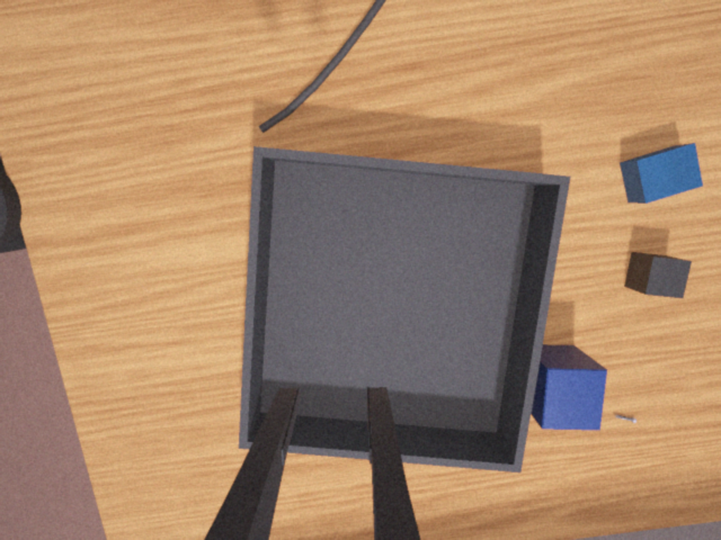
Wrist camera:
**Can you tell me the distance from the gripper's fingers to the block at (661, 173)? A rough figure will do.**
That's about 35 cm.

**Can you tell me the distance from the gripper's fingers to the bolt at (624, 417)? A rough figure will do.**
That's about 38 cm.

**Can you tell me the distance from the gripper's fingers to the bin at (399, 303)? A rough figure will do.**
That's about 25 cm.

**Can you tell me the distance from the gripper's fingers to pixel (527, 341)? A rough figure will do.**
That's about 26 cm.

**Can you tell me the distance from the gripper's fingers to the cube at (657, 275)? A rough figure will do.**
That's about 33 cm.

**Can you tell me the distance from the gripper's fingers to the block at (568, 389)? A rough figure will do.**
That's about 27 cm.

